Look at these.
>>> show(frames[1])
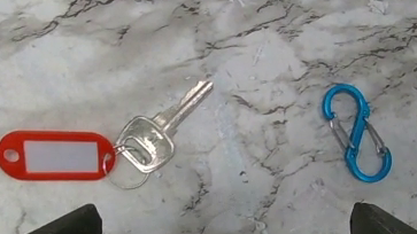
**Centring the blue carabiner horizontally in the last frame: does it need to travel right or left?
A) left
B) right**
A) left

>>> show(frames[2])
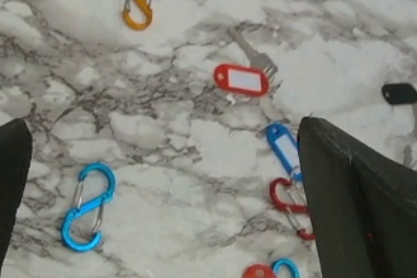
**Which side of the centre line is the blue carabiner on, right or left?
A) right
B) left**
B) left

